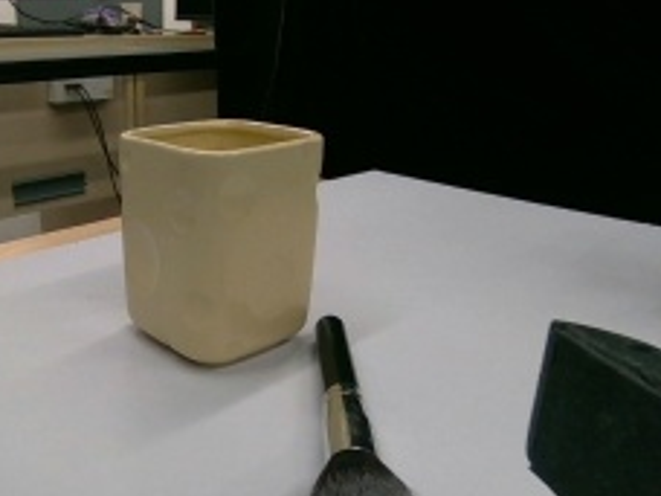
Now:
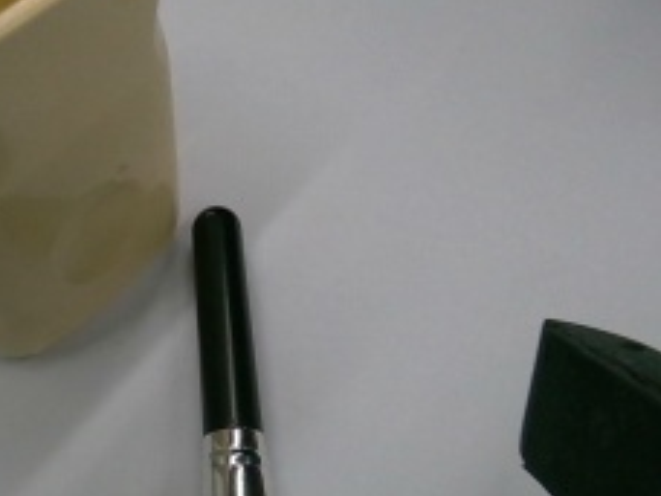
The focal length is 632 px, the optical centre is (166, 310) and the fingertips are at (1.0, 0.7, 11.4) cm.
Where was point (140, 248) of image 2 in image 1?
[285, 319]
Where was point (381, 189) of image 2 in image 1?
[437, 331]
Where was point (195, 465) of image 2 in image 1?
[315, 428]
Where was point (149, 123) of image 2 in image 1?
[304, 232]
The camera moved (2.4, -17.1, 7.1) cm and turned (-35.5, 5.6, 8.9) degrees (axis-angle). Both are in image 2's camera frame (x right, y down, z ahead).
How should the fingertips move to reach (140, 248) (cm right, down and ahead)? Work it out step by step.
Match in image 1: (285, 319)
Lens distortion: small
Corrected for the turn = (285, 319) rotated by (35.5, -5.6, -8.9) degrees = (204, -142)
Parallax in y = -142 - 248 = -390 px
Pixels from centre = -142 - 310 = -452 px
Depth = (focal length × move down - pixels from centre × move ahead) / parallax = (632 × (-17.1) - (-452) × 7.1) / (-390) = (-10807.2 - (-3209.2)) / (-390) = -7598 / (-390) = 19.5 cm
Right of the camera = (x - centre x) × depth / focal length = (140 - 166) × 19.5 / 632 = -0.8 cm
Down from the camera = (y - centre y) × depth / focal length = (248 - 310) × 19.5 / 632 = -1.9 cm
Offset = (right, down, depth) - fingertips = (-0.8, -1.9, 19.5) - (1.0, 0.7, 11.4) = (-1.8, -2.6, 8.1) cm
Between the fingers? no
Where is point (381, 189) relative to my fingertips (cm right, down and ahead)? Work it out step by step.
Match in image 1: (437, 331)
Lens distortion: small
Corrected for the turn = (437, 331) rotated by (35.5, -5.6, -8.9) degrees = (381, -150)
Parallax in y = -150 - 189 = -339 px
Pixels from centre = -150 - 310 = -460 px
Depth = (focal length × move down - pixels from centre × move ahead) / parallax = (632 × (-17.1) - (-460) × 7.1) / (-339) = (-10807.2 - (-3266)) / (-339) = -7541.2 / (-339) = 22.2 cm
Right of the camera = (x - centre x) × depth / focal length = (381 - 166) × 22.2 / 632 = 7.6 cm
Down from the camera = (y - centre y) × depth / focal length = (189 - 310) × 22.2 / 632 = -4.3 cm
Offset = (right, down, depth) - fingertips = (7.6, -4.3, 22.2) - (1.0, 0.7, 11.4) = (6.6, -5.0, 10.8) cm
Between the fingers? no
